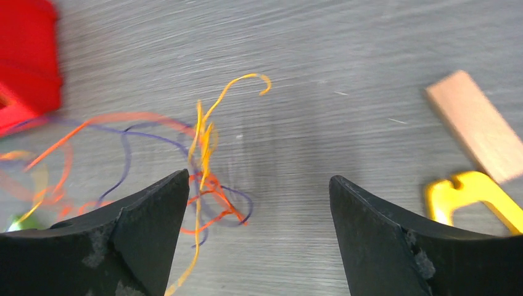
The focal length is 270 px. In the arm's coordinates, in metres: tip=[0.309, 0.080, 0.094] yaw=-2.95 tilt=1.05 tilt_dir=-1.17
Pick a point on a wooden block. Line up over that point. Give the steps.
Wooden block: pixel (487, 137)
Spot straight below the gripper: (292, 180)
Error right in the picture ≈ 0.134 m
Error up in the picture ≈ 0.028 m
Picture right, in the arm's axes = (cos(yaw), sin(yaw)) = (cos(-2.95), sin(-2.95)) = (-0.982, -0.190)
Picture up, in the arm's axes = (-sin(yaw), cos(yaw)) = (0.190, -0.982)
Move = error right × picture right + error up × picture up = 0.134 × (-0.982, -0.190) + 0.028 × (0.190, -0.982) = (-0.126, -0.053) m
Goal = tip + move = (0.309, 0.080) + (-0.126, -0.053) = (0.183, 0.027) m
Length of the move = √((-0.126)² + (-0.053)²) = 0.137 m
Lined up already (within 0.02 m)? 0.137 ≥ 0.02, so no
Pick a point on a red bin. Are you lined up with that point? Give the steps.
Red bin: pixel (29, 72)
Spot straight below the gripper: (292, 180)
Error right in the picture ≈ -0.281 m
Error up in the picture ≈ 0.117 m
Picture right, in the arm's axes = (cos(yaw), sin(yaw)) = (cos(-2.95), sin(-2.95)) = (-0.982, -0.190)
Picture up, in the arm's axes = (-sin(yaw), cos(yaw)) = (0.190, -0.982)
Move = error right × picture right + error up × picture up = -0.281 × (-0.982, -0.190) + 0.117 × (0.190, -0.982) = (0.298, -0.062) m
Goal = tip + move = (0.309, 0.080) + (0.298, -0.062) = (0.607, 0.018) m
Length of the move = √(0.298² + (-0.062)²) = 0.304 m
Lined up (within 0.02 m)? 0.304 ≥ 0.02, so no
